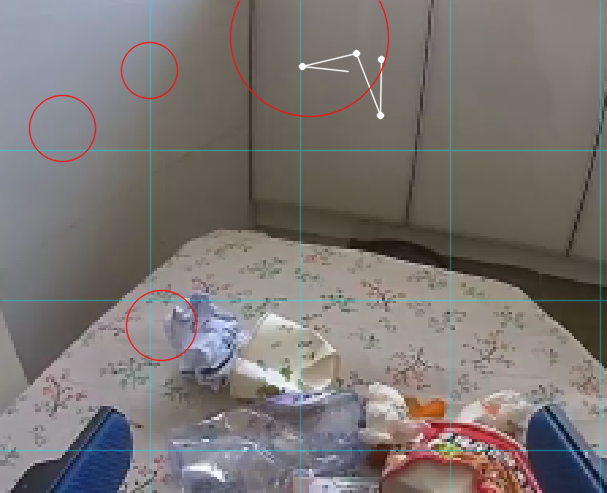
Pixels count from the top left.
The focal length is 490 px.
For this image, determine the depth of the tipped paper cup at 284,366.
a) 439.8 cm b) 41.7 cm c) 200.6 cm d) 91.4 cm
b
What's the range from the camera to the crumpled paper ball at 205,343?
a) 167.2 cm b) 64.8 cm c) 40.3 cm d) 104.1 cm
c
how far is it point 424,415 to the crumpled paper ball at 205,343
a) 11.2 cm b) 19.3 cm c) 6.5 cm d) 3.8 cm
b
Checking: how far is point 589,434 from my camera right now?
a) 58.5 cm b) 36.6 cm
b
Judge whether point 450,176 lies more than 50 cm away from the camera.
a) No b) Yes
b
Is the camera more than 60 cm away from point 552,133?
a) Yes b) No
a
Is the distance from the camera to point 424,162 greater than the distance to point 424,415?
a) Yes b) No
a
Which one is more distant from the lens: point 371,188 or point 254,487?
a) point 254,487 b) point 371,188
b
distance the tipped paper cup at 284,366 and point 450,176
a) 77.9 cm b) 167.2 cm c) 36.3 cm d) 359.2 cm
a
